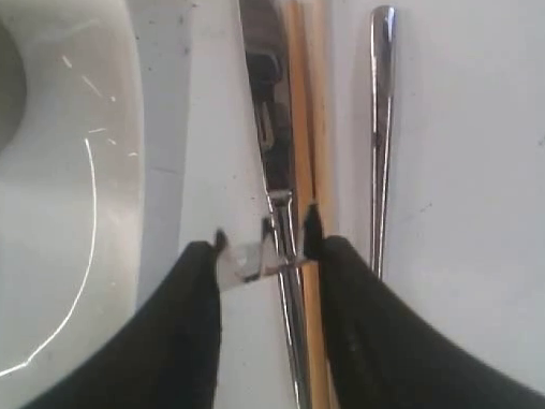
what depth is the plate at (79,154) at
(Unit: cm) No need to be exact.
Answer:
Looks like 23 cm.
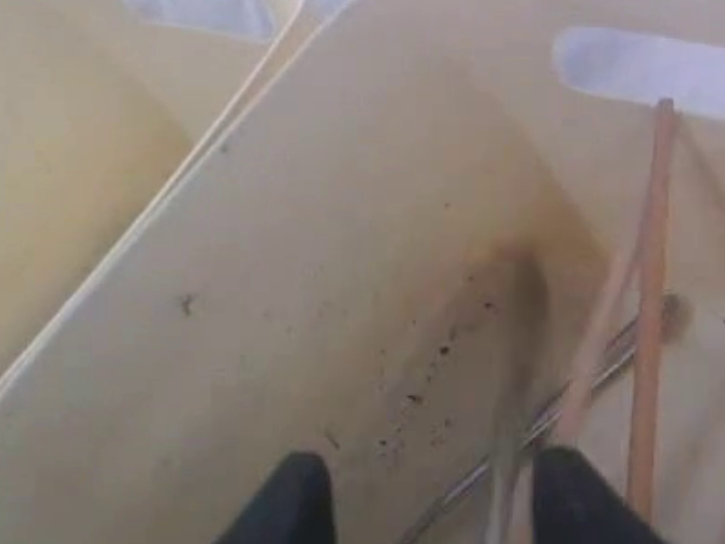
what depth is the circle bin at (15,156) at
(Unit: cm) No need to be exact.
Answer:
Looks like 40 cm.
